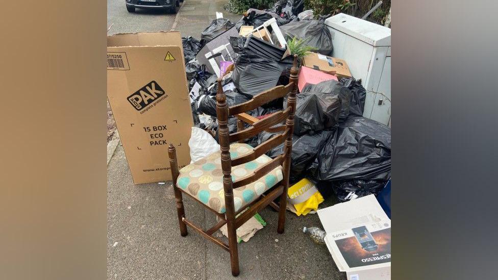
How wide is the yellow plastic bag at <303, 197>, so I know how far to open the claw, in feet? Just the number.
0.7

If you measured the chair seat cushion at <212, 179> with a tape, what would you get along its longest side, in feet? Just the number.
1.7

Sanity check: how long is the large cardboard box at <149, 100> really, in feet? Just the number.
3.0

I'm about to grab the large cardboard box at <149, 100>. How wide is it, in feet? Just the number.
1.6

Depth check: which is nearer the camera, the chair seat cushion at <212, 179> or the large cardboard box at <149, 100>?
chair seat cushion

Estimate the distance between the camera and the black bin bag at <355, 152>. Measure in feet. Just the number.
6.6

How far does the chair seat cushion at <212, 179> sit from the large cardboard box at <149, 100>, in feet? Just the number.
2.3

